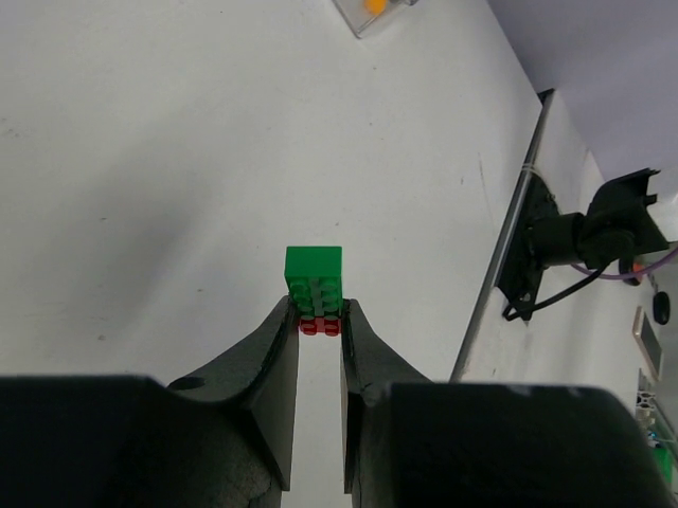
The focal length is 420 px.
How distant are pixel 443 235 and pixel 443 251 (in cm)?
1.7

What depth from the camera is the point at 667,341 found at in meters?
0.903

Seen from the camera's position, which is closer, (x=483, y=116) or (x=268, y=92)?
(x=268, y=92)

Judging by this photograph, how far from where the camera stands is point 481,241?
0.472 m

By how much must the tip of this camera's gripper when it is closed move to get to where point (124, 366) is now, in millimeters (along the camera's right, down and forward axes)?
(-110, 42, 75)

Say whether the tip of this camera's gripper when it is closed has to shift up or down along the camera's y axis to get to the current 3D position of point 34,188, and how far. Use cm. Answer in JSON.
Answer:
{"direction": "up", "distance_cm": 5.2}

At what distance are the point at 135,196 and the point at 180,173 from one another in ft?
0.105

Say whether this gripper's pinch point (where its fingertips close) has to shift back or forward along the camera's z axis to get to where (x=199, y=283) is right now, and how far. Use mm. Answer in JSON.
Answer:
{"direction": "forward", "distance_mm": 107}

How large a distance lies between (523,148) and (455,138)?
0.554 ft

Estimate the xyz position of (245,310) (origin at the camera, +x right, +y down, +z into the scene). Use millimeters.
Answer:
(-61, 36, 274)

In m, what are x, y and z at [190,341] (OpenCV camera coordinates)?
(-0.089, 0.051, 0.249)

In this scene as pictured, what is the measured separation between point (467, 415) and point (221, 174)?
266 mm

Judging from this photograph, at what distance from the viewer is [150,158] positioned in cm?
24.6

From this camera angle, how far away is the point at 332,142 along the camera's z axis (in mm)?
341

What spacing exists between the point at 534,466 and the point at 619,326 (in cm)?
87.0

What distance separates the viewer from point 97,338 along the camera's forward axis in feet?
0.715

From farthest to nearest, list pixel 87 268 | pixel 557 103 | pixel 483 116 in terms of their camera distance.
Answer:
1. pixel 557 103
2. pixel 483 116
3. pixel 87 268

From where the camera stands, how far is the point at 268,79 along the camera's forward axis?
1.008 ft

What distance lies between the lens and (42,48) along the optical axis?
21.6cm

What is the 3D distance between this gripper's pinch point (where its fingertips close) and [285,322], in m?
0.036

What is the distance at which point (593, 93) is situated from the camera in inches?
24.70

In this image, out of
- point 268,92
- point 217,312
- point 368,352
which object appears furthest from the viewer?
point 268,92

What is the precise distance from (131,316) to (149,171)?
3.36 inches

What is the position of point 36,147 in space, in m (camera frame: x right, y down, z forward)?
(-0.154, -0.056, 0.210)

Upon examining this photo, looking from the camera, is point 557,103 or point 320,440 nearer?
point 320,440

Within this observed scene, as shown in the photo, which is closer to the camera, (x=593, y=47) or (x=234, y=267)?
(x=234, y=267)

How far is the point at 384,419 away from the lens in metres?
0.034
